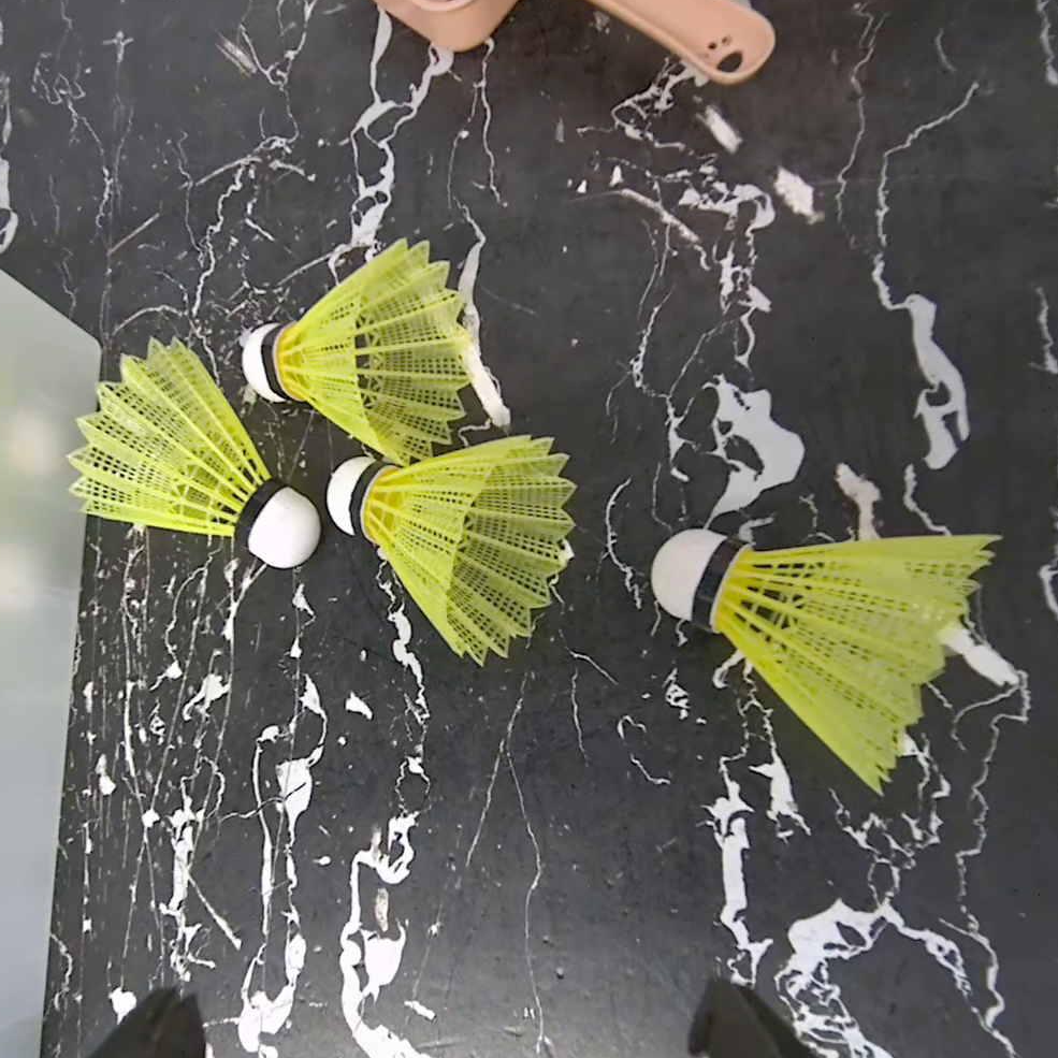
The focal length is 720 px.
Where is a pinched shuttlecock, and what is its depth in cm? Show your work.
Pixel: (836, 619)
Opposite edges: (667, 541), (941, 666)
Span in pixels = √((941 − 667)² + (666 − 541)²) = 301 px
Actual span ≈ 7.7 cm
Depth = focal length × actual span / span in pixels = 720 × 7.7 / 301 = 18.4 cm
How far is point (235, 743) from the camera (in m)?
0.27
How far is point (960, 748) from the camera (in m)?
0.21
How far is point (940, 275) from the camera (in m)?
0.23
